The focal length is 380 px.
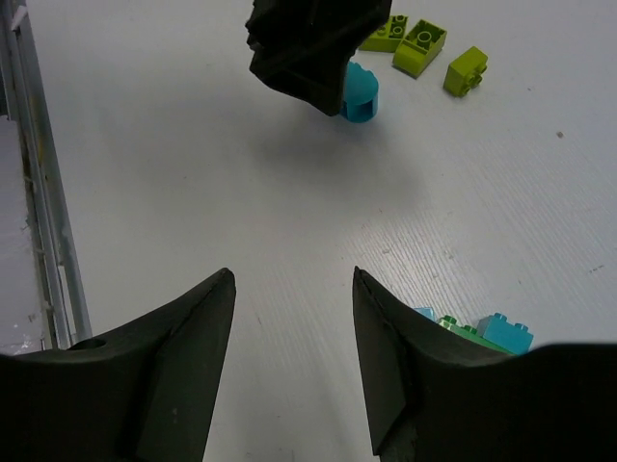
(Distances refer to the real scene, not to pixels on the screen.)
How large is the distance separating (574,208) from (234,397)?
13.21 inches

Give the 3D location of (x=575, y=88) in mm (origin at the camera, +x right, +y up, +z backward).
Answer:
(256, 143, -359)

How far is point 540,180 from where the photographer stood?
1.106 feet

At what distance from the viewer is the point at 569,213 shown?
1.064 feet

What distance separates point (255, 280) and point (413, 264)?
0.467 ft

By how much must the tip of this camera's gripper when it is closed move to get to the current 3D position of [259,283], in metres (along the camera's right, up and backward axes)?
(-0.039, -0.026, -0.198)

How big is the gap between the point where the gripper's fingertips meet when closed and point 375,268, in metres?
0.198

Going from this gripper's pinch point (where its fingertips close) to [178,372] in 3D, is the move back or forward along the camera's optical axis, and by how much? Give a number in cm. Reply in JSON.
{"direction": "back", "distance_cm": 6.3}

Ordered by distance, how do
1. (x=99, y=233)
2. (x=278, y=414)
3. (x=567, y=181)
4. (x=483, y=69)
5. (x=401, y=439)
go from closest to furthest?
(x=401, y=439) → (x=278, y=414) → (x=567, y=181) → (x=483, y=69) → (x=99, y=233)

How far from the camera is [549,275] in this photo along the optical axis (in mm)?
311

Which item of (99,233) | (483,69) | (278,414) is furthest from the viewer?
(99,233)

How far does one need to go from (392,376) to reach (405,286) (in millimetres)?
254

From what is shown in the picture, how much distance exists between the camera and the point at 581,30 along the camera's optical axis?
37.6cm

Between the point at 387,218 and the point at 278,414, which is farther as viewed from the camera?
the point at 387,218

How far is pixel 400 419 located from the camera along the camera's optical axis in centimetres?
7.5

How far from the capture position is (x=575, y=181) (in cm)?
33.2

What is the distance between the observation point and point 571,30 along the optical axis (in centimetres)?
37.8

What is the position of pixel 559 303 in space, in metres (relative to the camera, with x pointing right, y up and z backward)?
(0.204, -0.055, -0.304)

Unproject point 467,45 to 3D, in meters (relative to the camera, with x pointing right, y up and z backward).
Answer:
(0.166, 0.200, -0.392)

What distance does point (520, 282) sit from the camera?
31.3cm

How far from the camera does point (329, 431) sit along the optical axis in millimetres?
302

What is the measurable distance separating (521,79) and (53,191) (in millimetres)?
510

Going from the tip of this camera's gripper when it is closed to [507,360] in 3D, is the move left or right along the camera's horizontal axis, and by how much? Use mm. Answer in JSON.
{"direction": "right", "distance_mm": 28}

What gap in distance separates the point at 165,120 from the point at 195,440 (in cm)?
39.3

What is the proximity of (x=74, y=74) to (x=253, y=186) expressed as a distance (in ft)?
0.966

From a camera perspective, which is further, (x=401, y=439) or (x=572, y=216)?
(x=572, y=216)

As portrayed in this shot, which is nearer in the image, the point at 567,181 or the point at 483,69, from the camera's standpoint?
the point at 567,181
